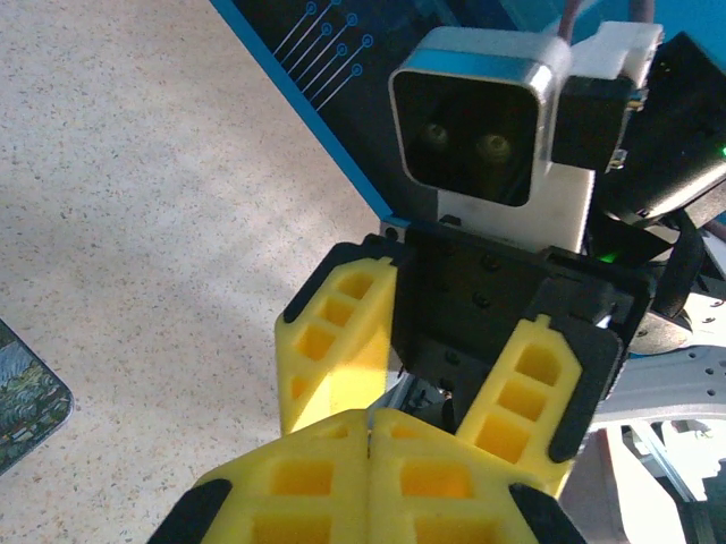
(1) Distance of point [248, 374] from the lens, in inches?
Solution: 16
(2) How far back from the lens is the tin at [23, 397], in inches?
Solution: 9
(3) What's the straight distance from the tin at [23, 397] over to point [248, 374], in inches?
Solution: 8
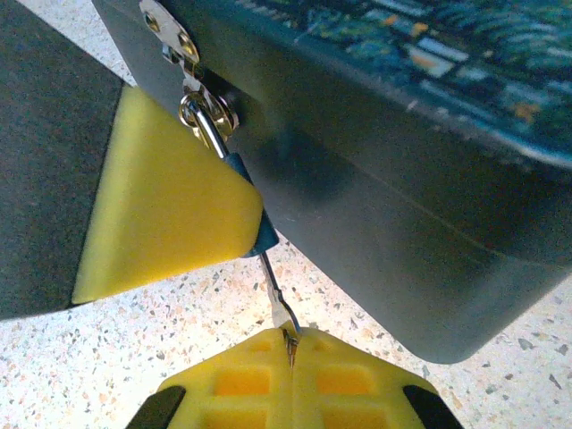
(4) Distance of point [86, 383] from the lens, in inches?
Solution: 6
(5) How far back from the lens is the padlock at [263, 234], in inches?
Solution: 3
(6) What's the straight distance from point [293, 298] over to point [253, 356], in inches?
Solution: 3
